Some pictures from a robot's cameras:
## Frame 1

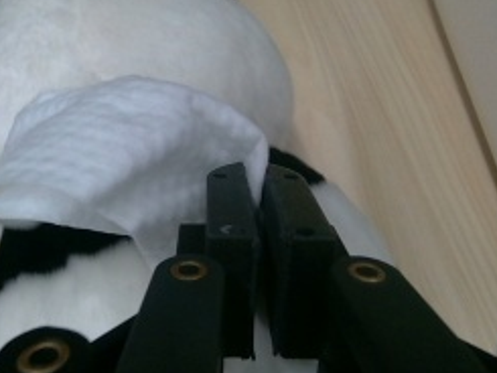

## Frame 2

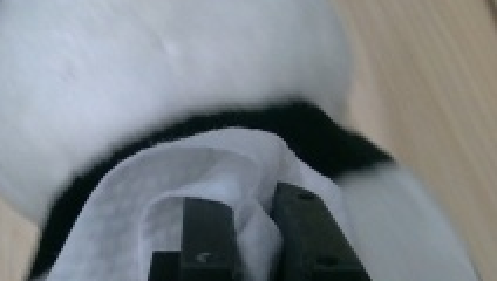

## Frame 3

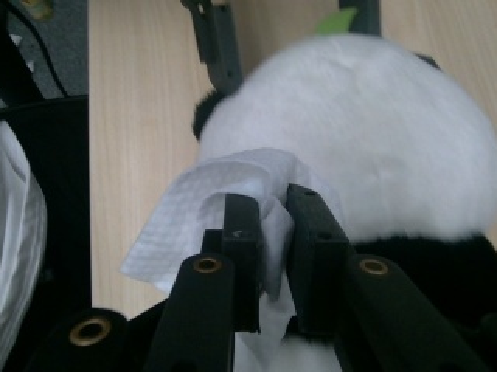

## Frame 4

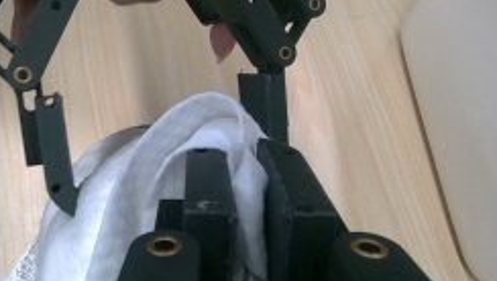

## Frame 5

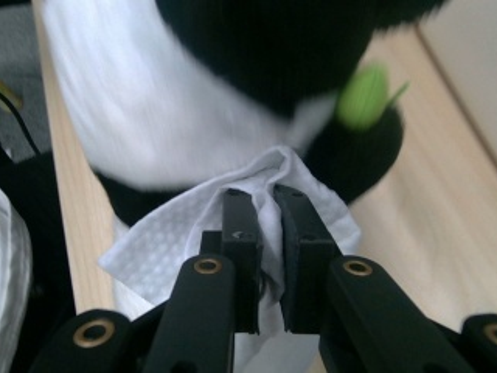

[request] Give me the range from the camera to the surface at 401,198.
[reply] About 10.2 in.
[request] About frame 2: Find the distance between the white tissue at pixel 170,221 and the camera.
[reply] It's roughly 4.0 in from the lens.
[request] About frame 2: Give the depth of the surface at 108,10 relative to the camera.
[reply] I'd say 5.7 in.
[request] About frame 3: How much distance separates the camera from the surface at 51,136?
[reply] Close to 13.5 in.
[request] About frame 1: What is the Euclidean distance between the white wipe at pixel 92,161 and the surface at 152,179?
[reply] It comes to 0.6 in.
